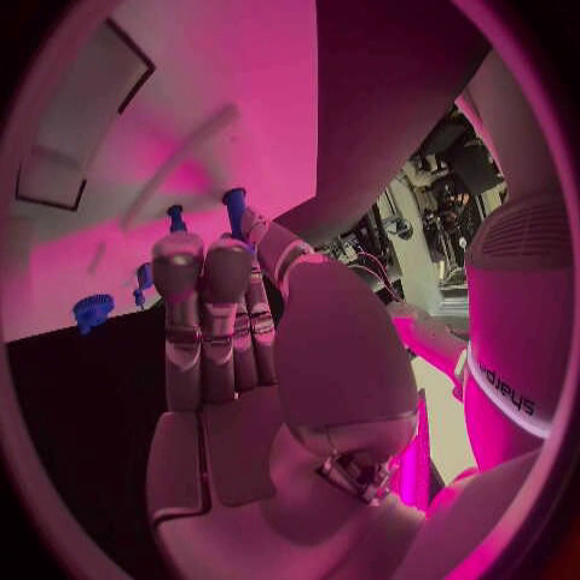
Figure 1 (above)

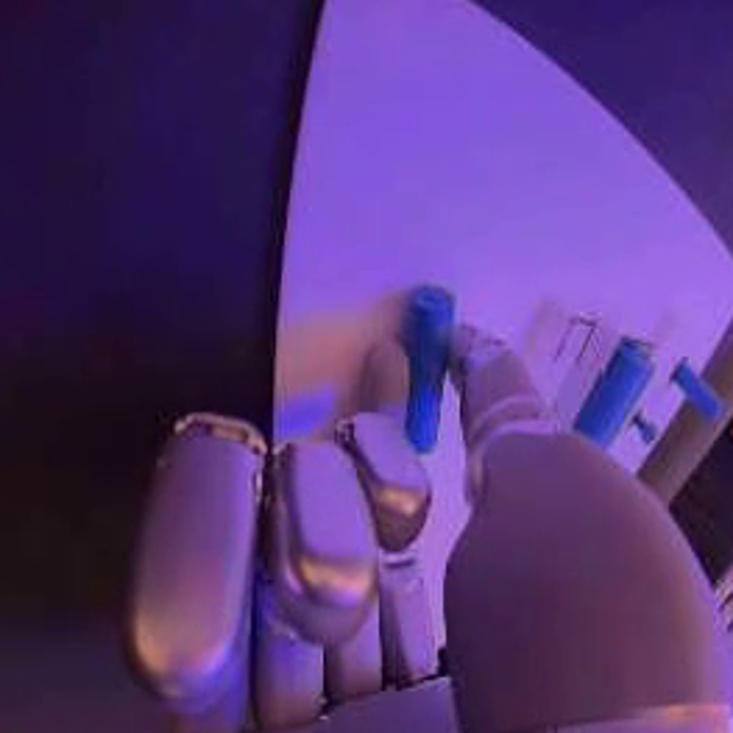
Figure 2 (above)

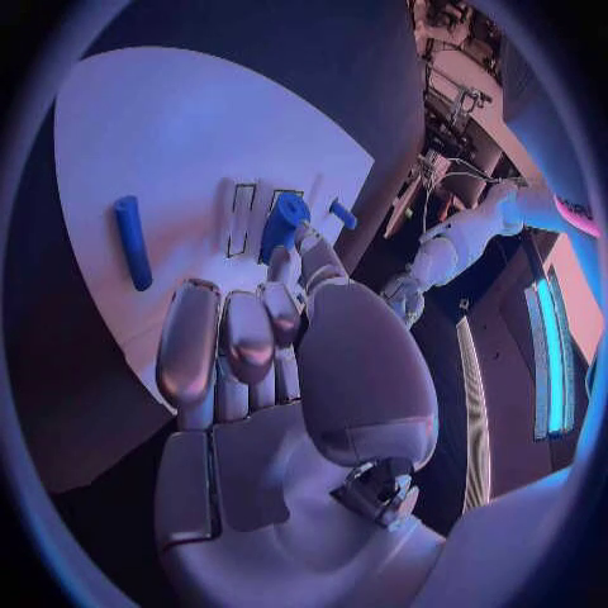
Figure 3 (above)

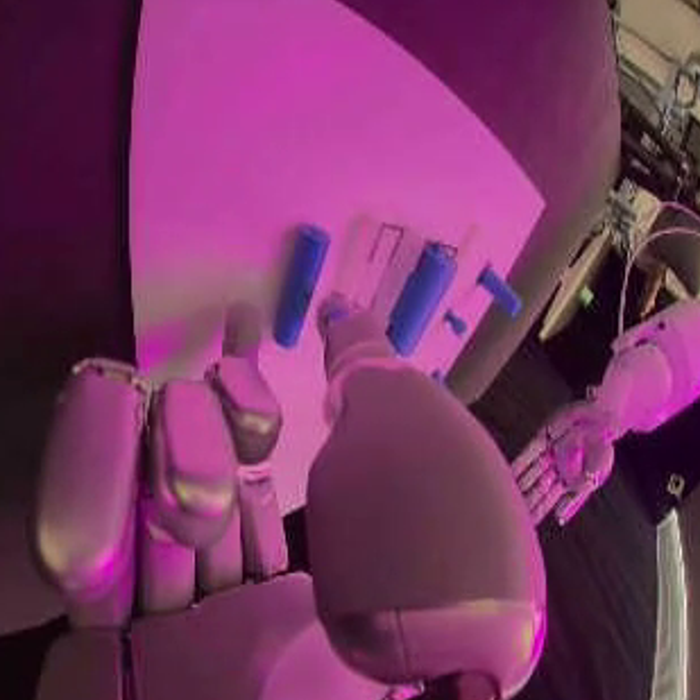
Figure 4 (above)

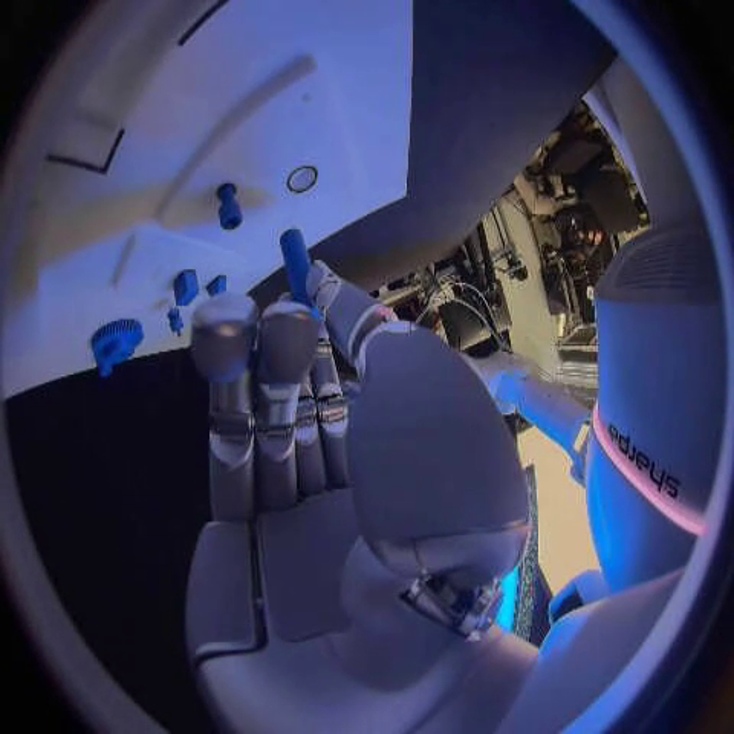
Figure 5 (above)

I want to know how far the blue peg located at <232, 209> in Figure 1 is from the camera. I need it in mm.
120 mm.
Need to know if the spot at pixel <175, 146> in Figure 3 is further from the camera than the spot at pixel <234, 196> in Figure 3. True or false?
False.
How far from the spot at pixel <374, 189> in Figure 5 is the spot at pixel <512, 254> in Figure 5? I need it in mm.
1581 mm.
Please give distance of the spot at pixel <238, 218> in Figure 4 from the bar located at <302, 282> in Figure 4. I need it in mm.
38 mm.
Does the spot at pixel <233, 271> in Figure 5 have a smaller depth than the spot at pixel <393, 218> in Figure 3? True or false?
True.
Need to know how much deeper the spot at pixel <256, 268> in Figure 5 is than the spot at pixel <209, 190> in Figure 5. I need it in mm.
121 mm.
